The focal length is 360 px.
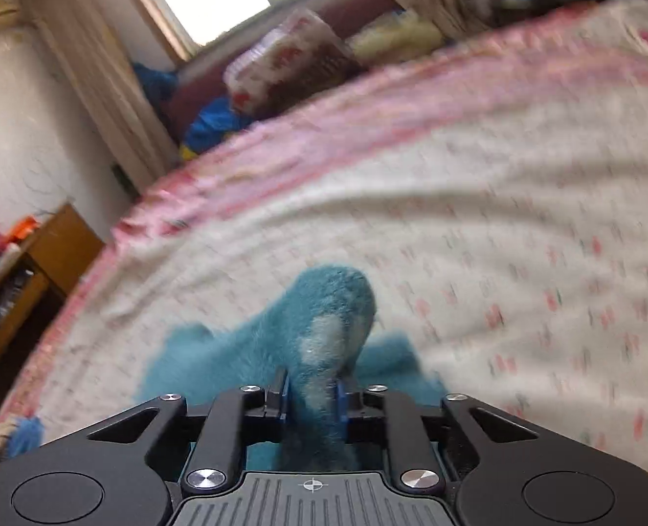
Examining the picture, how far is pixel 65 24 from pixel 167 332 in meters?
2.55

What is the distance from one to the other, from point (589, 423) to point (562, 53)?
2.468ft

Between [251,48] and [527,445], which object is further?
[251,48]

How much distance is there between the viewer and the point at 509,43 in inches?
28.12

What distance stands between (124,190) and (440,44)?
7.107 ft

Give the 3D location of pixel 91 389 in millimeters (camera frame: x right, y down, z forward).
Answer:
(-324, 172, 411)

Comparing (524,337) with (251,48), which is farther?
(251,48)

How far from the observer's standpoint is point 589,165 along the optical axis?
293mm

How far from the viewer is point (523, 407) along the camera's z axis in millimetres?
168

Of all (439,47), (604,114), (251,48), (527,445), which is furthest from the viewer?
(251,48)

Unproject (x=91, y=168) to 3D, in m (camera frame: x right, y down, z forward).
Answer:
(-1.532, -0.649, 2.020)

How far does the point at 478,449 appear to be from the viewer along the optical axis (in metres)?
0.06

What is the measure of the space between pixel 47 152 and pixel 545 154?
8.003 feet

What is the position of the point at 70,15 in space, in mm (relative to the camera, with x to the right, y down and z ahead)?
(-1645, -1682, 1554)

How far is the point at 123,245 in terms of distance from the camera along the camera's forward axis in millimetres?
932

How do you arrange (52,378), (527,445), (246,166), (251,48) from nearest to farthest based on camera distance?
(527,445) < (52,378) < (246,166) < (251,48)

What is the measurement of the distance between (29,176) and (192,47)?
1325 mm

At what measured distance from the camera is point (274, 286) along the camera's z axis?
1.312 ft

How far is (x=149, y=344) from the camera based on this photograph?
0.42m

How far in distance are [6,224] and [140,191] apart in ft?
3.06

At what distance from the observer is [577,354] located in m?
0.18

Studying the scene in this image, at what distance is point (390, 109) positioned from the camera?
2.182ft

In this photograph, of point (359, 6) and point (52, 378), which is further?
point (359, 6)
